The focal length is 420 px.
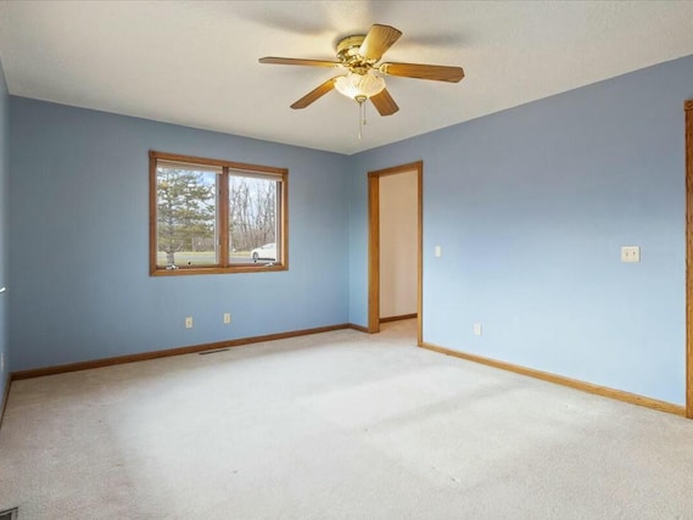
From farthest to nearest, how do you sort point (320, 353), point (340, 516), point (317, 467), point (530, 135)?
point (320, 353) → point (530, 135) → point (317, 467) → point (340, 516)

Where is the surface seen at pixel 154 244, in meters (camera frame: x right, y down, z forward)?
(-1.94, -0.16, 4.21)

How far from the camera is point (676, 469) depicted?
2066 mm

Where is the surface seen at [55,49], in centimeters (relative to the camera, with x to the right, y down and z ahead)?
(-187, -135, 270)

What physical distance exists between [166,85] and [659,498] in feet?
13.0

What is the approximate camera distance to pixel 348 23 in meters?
2.36

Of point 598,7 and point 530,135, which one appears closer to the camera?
point 598,7

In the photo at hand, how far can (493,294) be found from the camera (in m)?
3.97

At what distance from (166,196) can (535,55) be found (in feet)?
11.8

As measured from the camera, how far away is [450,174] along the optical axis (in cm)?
436

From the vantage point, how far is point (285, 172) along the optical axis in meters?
5.14

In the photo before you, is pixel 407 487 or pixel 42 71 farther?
pixel 42 71

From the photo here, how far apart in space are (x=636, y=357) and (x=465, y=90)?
94.5 inches

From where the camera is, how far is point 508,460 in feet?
7.09

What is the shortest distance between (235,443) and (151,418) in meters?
0.73

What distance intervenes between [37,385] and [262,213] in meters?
2.74

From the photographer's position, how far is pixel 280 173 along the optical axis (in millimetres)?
5097

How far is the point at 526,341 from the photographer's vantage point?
3.69 m

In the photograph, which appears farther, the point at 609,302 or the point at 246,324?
the point at 246,324

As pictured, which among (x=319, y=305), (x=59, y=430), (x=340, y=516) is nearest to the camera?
(x=340, y=516)

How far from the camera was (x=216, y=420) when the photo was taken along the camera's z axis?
8.84 ft

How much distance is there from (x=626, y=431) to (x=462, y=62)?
102 inches

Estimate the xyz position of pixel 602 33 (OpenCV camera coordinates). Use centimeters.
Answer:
(151, -134, 244)
